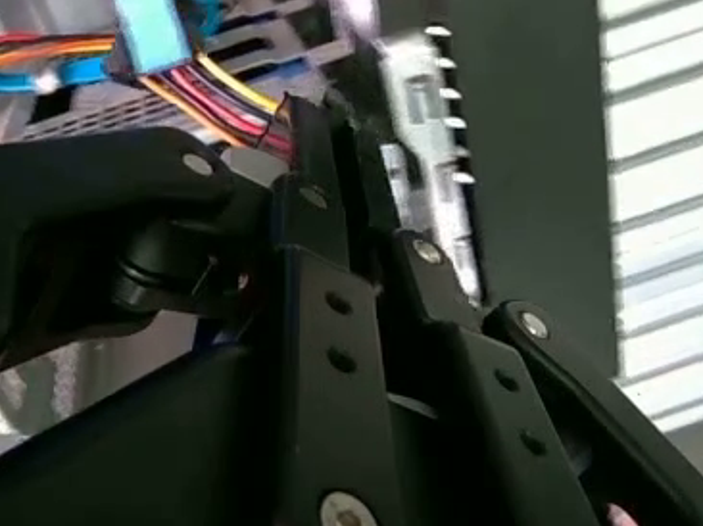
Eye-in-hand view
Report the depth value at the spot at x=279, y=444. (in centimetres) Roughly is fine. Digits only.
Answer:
7
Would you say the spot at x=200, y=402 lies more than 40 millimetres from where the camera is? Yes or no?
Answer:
yes
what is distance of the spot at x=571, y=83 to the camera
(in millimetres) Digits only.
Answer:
176
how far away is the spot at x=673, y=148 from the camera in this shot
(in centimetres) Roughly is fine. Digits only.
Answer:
42
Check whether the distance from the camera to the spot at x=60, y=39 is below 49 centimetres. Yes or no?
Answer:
yes
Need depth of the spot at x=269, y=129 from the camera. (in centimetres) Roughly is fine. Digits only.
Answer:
16
